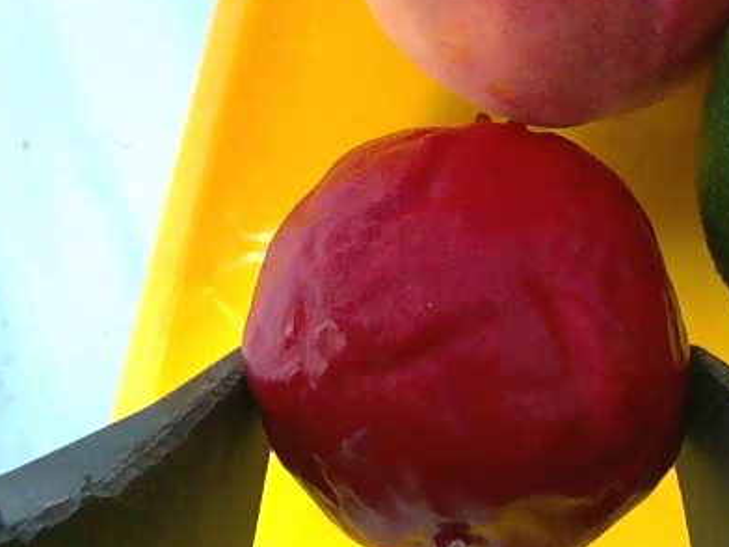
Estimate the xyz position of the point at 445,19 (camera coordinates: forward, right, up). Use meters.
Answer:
(0.116, 0.012, 0.037)

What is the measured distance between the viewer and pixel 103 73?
0.28 meters

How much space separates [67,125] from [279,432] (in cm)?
21.1

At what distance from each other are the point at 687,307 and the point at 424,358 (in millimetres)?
78

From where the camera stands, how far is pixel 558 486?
0.11 meters

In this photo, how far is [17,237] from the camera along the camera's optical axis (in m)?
0.32

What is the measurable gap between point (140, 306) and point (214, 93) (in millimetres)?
49

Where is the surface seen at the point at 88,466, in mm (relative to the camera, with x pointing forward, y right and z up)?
(94, -30, -22)

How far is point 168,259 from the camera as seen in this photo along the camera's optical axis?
0.17m

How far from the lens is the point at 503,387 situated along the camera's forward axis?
0.10m

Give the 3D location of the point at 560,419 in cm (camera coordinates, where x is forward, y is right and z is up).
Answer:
(10.4, 2.6, -2.0)

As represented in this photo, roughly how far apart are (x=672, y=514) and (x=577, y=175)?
0.09 m

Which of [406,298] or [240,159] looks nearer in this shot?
[406,298]

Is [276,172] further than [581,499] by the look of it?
Yes

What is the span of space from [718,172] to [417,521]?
0.216 feet

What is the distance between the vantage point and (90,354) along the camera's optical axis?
29.9 centimetres

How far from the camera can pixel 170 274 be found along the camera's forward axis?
172mm

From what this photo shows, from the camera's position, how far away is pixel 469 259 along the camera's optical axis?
0.11m

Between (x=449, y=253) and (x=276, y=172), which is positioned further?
(x=276, y=172)

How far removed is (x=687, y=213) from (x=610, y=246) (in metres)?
0.06

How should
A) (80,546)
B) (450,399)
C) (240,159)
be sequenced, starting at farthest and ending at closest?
(240,159) > (450,399) > (80,546)

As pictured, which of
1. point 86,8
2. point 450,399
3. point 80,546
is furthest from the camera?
point 86,8

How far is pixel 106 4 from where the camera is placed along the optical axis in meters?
0.28
